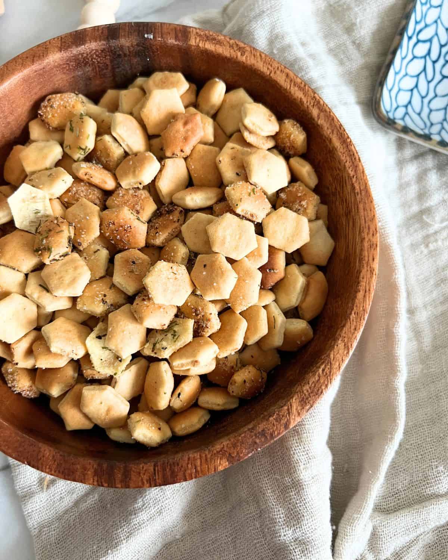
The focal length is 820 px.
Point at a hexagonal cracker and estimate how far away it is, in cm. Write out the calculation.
Pixel: (84, 222)
Edges: (83, 198), (84, 248)
Apparent span = √((84 − 83)² + (248 − 198)²) = 50 px
Real span ≈ 1.8 cm
Distance from the camera = focal length × real span / apparent span = 820 × 1.8 / 50 = 29.5 cm
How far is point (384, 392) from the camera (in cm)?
34.5
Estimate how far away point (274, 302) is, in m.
0.31
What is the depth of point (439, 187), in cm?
38.3
